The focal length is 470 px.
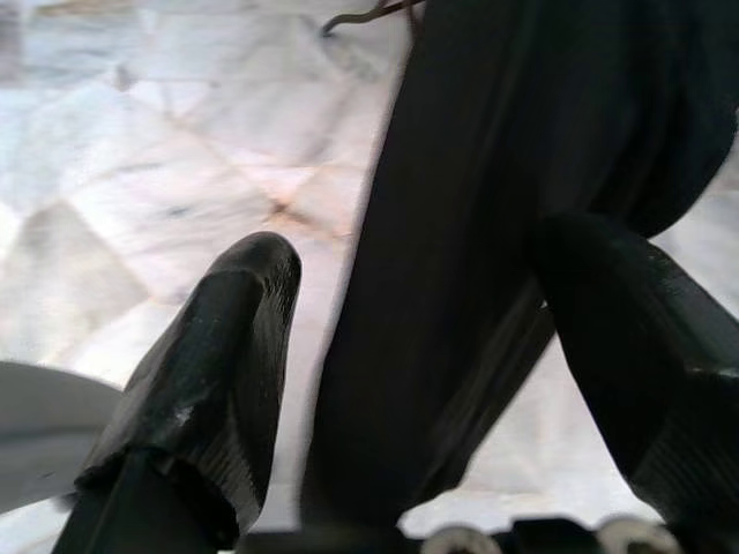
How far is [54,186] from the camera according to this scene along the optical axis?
900 mm

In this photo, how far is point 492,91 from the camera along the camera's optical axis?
87 mm

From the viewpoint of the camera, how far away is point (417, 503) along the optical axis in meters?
0.146

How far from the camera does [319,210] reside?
2.919 ft

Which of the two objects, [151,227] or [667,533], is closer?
[667,533]

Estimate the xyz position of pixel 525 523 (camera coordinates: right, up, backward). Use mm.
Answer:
(21, -34, -62)

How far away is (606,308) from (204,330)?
0.194ft

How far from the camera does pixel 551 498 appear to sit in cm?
70.6

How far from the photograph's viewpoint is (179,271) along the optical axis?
0.828 metres

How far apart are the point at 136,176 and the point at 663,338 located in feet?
3.332

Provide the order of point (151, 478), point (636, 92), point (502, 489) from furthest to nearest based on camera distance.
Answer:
point (502, 489) → point (636, 92) → point (151, 478)

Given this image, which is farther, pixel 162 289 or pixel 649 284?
pixel 162 289

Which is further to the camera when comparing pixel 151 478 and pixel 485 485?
pixel 485 485

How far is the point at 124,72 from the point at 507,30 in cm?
123.2

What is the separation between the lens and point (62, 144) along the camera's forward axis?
0.948 meters

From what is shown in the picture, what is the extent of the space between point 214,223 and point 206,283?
853 mm

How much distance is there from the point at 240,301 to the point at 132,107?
3.717ft

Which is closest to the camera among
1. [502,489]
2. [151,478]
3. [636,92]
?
[151,478]

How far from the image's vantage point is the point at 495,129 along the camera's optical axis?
90mm

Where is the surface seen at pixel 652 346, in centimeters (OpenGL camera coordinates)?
(3.8, -1.0, -6.2)

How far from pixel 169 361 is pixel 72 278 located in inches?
36.05

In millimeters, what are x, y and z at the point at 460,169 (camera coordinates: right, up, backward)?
(17, 20, -91)

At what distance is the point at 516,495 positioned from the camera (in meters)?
0.709
